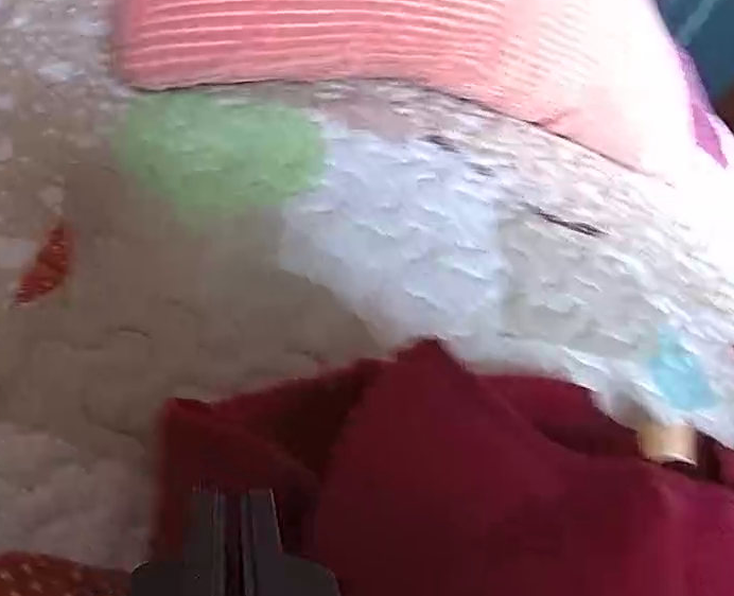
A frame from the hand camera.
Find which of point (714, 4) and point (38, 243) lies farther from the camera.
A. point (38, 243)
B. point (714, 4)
B
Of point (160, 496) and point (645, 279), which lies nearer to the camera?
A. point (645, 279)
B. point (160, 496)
B
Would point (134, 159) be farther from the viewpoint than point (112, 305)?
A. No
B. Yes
B
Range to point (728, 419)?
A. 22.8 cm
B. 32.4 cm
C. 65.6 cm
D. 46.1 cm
B
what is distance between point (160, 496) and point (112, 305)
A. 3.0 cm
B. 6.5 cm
B
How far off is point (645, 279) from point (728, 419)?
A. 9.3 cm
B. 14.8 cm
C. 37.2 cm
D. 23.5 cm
A
